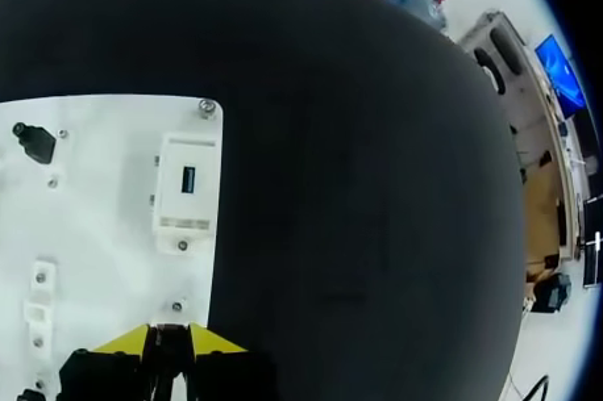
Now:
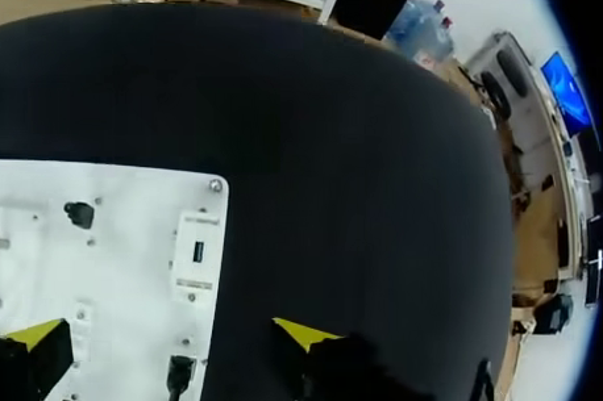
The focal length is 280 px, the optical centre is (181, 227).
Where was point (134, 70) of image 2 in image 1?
[111, 5]
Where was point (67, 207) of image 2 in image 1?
[18, 129]
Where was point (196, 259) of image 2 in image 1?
[186, 189]
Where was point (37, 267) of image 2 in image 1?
out of view
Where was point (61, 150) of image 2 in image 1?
[25, 89]
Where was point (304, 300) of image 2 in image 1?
[325, 247]
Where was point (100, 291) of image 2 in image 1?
[64, 243]
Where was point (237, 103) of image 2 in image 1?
[227, 30]
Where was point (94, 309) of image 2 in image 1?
[57, 268]
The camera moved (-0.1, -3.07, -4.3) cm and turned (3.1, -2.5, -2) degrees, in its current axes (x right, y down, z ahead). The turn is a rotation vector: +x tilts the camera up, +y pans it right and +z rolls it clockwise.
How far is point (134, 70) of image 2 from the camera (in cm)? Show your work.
In image 1: (111, 5)
Lens distortion: too large to triangulate
Depth ≈ 22.7 cm
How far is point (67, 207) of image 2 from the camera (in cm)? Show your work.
In image 1: (18, 129)
Lens distortion: too large to triangulate
Depth ≈ 15.6 cm
